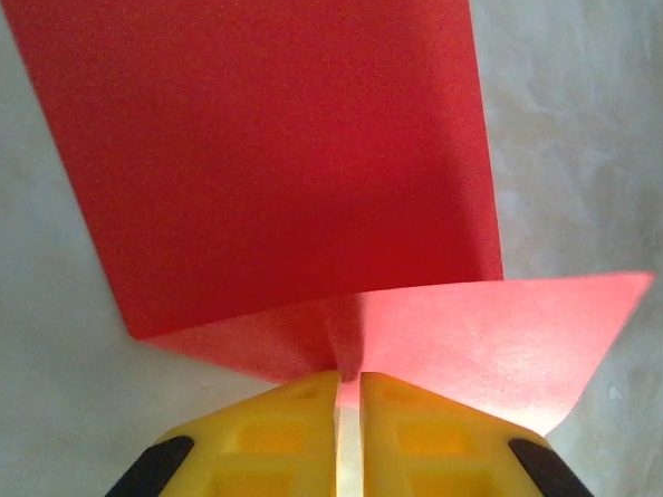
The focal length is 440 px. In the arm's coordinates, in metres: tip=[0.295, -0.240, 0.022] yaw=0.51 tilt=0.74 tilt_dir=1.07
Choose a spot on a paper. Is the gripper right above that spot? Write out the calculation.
Paper: pixel (278, 128)
Going straight down, the gripper lands at: (330, 381)
Offset right in the image: about -0.013 m
Offset up in the image: about 0.055 m
Image right, in the arm's axes = (cos(yaw), sin(yaw)) = (cos(0.51), sin(0.51)) = (0.873, 0.488)
Image up, in the arm's axes = (-sin(yaw), cos(yaw)) = (-0.488, 0.873)
Move = offset right * image right + offset up * image up = -0.013 * (0.873, 0.488) + 0.055 * (-0.488, 0.873) = (-0.038, 0.042) m
Target = tip + move = (0.295, -0.240) + (-0.038, 0.042) = (0.257, -0.198) m
Length of the move = sqrt((-0.038)^2 + 0.042^2) = 0.057 m
Lined up (within 0.02 m)? 0.057 >= 0.02, so no
